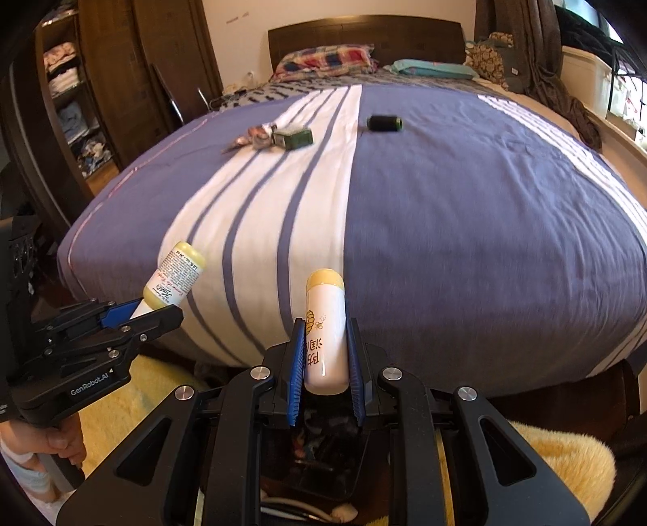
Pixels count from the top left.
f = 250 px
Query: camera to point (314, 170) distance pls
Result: Its depth is about 26.1 centimeters.
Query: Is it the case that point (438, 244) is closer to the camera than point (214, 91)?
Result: yes
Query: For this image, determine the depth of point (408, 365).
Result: 19.6 centimeters.
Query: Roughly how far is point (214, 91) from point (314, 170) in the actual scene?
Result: approx 218.7 centimeters
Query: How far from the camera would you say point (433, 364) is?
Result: Somewhere near 18.8 centimeters.
